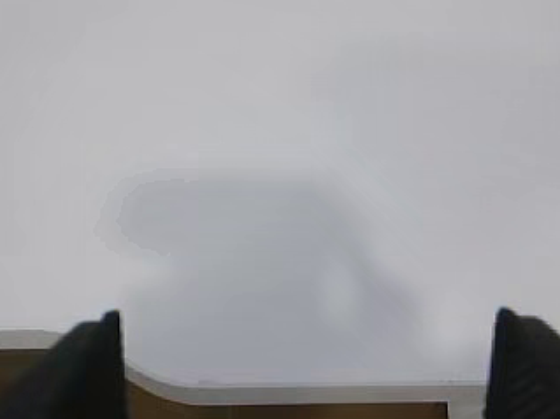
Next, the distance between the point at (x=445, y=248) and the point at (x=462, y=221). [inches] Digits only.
0.7
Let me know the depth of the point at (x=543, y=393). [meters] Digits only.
0.097
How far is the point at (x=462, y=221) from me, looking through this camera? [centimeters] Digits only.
37.4
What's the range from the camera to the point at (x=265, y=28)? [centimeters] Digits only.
43.8
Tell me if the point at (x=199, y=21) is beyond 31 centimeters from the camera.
Yes
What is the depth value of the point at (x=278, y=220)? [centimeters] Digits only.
37.3
